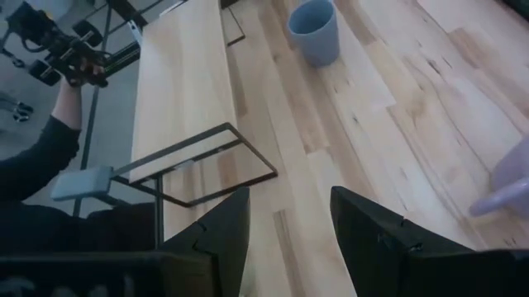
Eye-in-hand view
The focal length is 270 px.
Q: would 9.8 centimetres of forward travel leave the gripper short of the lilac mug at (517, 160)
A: yes
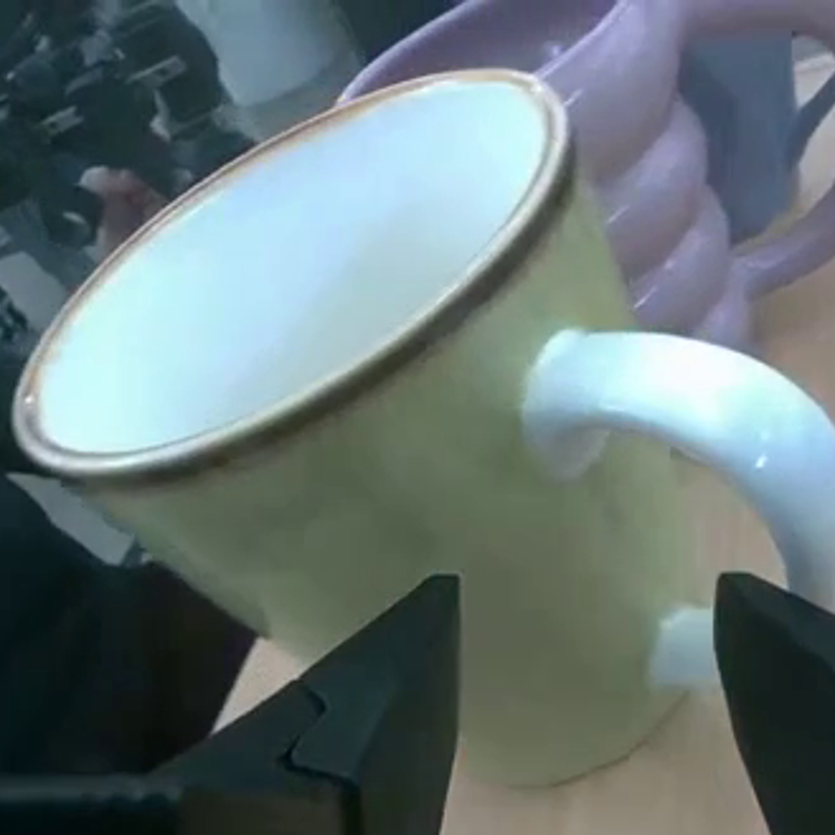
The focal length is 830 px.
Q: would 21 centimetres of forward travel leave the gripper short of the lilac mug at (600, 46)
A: no
